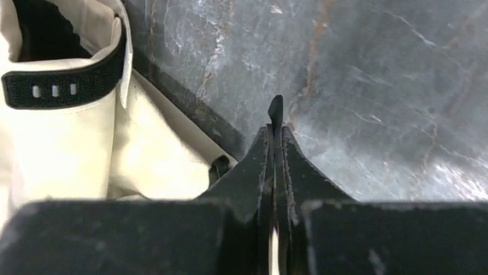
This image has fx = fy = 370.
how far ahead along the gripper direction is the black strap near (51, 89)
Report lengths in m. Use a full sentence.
Along the gripper's pointing direction, the black strap near (51, 89) lies ahead of the fingertips by 0.011m.
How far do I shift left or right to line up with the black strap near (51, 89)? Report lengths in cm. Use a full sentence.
Seen from the wrist camera, the black strap near (51, 89) is offset from the fingertips by 8.9cm left.
